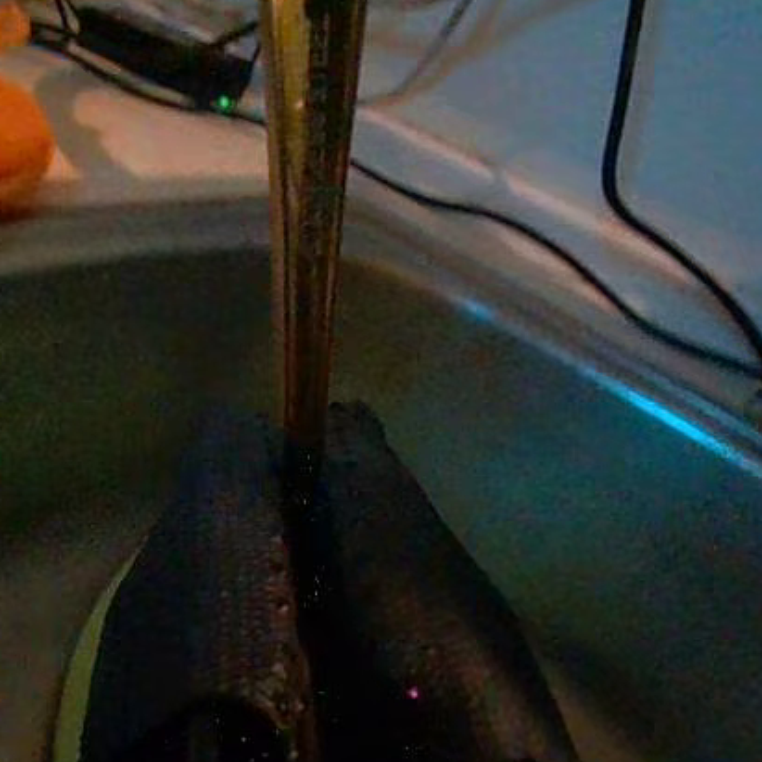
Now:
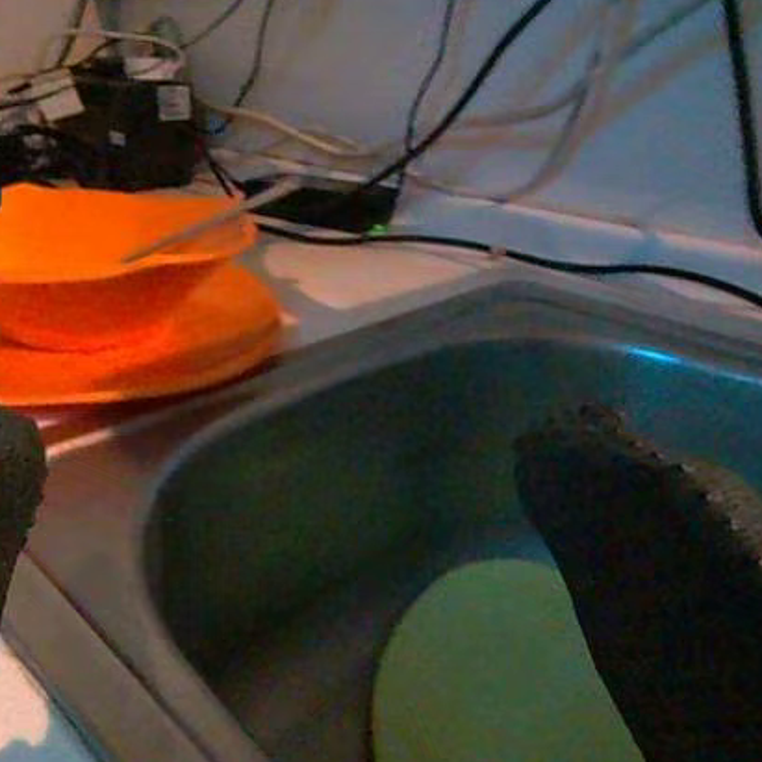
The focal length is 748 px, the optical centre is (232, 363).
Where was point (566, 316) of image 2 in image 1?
[391, 243]
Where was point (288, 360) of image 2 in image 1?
[43, 217]
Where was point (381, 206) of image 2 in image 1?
[231, 77]
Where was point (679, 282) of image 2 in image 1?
[512, 234]
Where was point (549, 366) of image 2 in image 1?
[359, 295]
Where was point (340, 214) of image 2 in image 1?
[181, 72]
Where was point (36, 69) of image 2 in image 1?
out of view
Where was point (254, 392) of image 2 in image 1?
out of view
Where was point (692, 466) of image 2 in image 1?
on the gripper
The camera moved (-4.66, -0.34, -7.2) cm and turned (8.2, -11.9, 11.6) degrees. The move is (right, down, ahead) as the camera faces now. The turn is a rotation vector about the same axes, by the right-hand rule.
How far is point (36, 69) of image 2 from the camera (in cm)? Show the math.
Match in image 1: out of view, so can't triangulate
Estimated depth ≈ 91.1 cm
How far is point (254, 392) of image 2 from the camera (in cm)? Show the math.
Match in image 1: out of view, so can't triangulate
Estimated depth ≈ 36.1 cm
